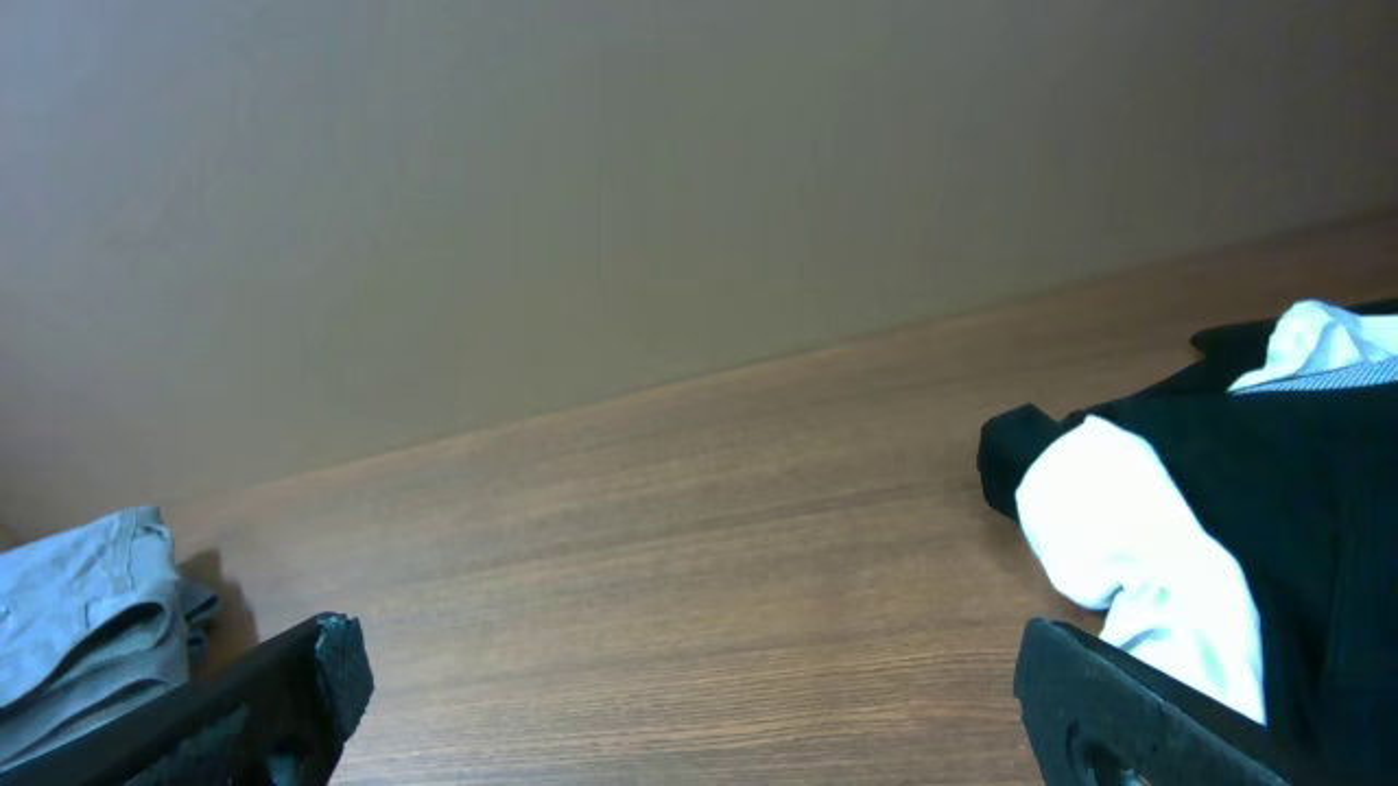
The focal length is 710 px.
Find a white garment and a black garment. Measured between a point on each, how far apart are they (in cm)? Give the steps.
White garment: at (1132, 560), depth ≈ 28.3 cm
Black garment: at (1278, 459), depth ≈ 32.0 cm
Difference in the image plane ≈ 9.8 cm
Depth difference = 32.0 − 28.3 = 3.7 cm
Distance = √(difference in the image plane² + depth difference²) = √(9.8² + 3.7²) = 10.5 cm
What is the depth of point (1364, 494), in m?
0.292
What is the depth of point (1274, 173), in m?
0.511
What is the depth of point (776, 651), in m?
0.336
